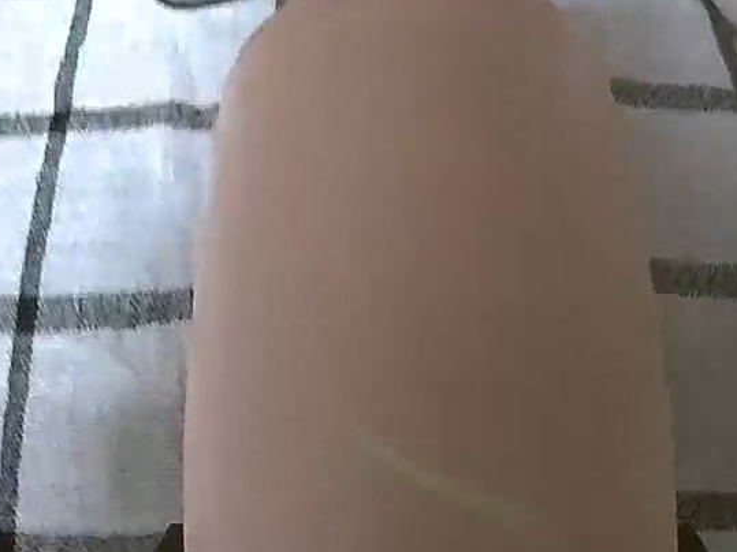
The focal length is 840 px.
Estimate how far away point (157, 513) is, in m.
0.159
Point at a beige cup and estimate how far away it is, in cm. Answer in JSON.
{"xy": [425, 375], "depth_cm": 9.0}
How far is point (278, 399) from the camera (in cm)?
9.2
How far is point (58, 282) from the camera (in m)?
0.178
